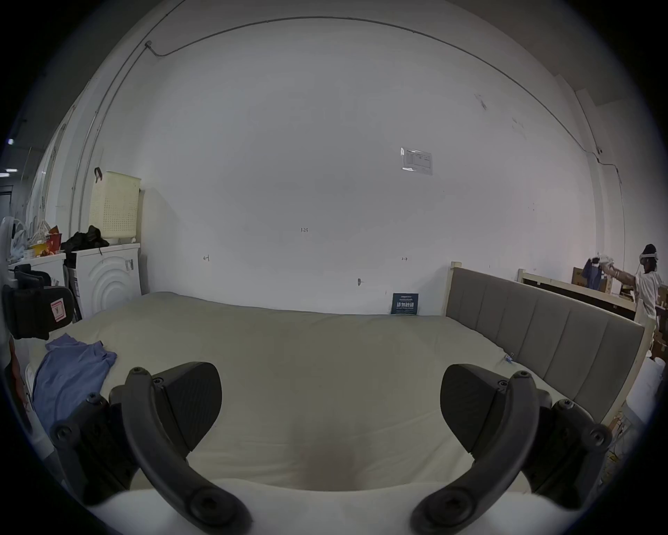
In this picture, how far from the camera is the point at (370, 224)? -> around 111.7 cm
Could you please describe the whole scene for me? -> A bed with a pale greenish cover stands against a tall white wall, with a cable running along the upper part of the wall. On the left are a white front-loading appliance, a black bag and some blue fabric, while a person stands in the background on the far right. Two dark gripper jaws reach into view from the bottom.
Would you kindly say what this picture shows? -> The picture shows a bed with a plain pale green cover and a grey headboard against a white wall, with two dark gripper jaws in the foreground.
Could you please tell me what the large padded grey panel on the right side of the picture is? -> A bed headboard
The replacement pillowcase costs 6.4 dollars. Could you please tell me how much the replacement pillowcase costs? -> The replacement pillowcase costs 6.4 dollars.
